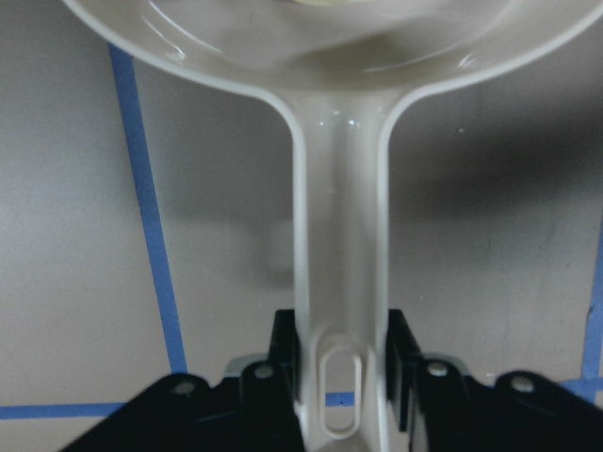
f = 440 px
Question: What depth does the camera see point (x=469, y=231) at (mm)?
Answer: roughly 229 mm

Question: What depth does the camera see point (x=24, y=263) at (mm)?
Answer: roughly 241 mm

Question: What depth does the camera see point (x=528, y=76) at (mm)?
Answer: roughly 205 mm

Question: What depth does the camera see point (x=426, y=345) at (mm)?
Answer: roughly 250 mm

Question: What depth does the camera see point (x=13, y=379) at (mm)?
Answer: roughly 265 mm

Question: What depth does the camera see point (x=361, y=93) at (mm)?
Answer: roughly 155 mm

